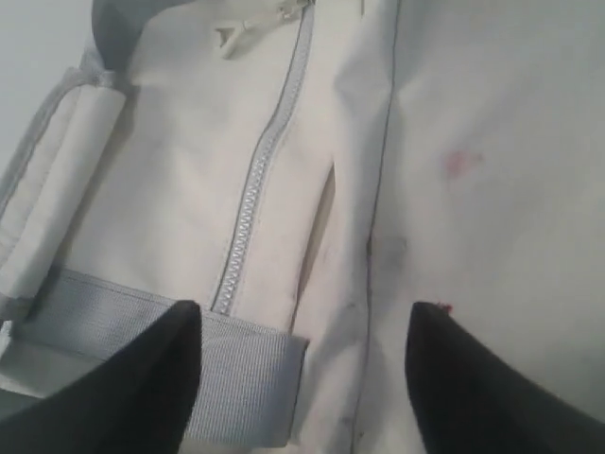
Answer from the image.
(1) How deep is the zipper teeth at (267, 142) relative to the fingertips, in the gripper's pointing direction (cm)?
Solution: Looks like 11.7 cm.
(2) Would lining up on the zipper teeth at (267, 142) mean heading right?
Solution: No.
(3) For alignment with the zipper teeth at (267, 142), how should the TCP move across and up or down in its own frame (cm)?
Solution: It's 1.7 cm to the left and 2.3 cm up.
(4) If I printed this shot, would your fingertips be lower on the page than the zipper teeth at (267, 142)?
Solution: Yes.
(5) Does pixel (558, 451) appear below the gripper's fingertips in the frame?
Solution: Yes.
